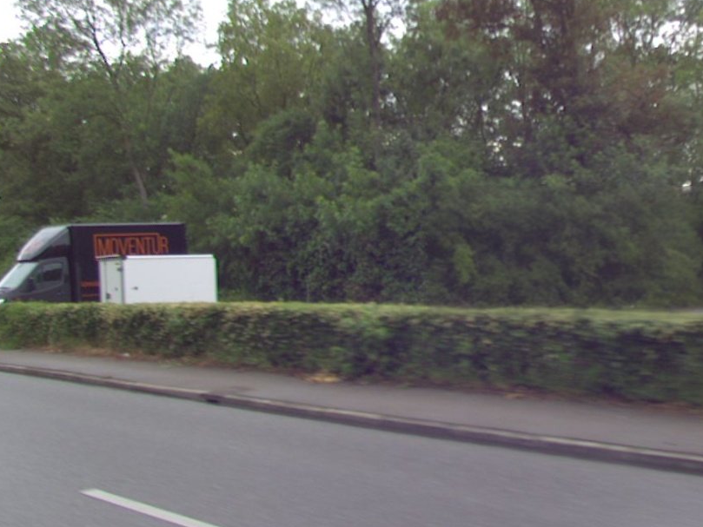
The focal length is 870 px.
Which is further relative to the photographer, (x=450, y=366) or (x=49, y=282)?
(x=49, y=282)

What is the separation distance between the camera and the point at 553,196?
2780cm

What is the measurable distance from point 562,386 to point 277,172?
30.4 meters

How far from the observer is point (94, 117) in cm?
4587

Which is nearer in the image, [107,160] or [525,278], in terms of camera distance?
[525,278]

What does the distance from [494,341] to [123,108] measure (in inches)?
1552

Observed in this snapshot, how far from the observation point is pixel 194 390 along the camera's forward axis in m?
12.2

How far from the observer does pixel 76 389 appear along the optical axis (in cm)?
1414

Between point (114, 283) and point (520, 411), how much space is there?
15.8m

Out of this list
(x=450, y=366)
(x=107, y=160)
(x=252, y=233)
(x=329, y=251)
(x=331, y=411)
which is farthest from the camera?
(x=107, y=160)

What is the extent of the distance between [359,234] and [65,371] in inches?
608

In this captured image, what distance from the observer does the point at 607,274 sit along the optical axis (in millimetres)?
24213

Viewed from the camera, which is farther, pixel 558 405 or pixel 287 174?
pixel 287 174

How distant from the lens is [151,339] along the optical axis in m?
16.0

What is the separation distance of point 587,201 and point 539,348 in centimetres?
1993

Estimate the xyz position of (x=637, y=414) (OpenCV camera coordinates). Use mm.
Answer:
(2765, 1427, 8099)

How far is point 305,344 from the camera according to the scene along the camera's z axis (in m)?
12.6

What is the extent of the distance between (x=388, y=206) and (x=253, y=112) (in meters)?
16.6

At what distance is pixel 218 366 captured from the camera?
563 inches

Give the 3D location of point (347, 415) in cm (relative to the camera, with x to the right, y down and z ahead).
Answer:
(-3, 159, 939)

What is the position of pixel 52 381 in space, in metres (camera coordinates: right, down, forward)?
(-4.94, 1.93, 15.27)

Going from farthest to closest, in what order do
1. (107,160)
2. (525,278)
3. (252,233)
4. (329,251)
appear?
(107,160), (252,233), (329,251), (525,278)

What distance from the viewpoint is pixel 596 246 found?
80.7 ft
